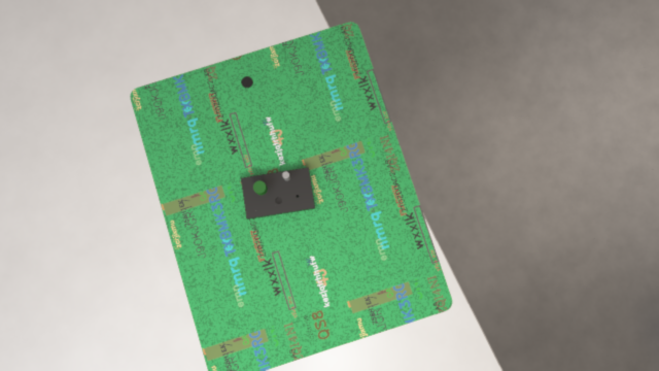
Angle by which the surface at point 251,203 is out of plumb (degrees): 90
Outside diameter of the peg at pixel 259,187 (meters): 0.02
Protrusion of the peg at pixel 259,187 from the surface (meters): 0.02
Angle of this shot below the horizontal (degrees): 83
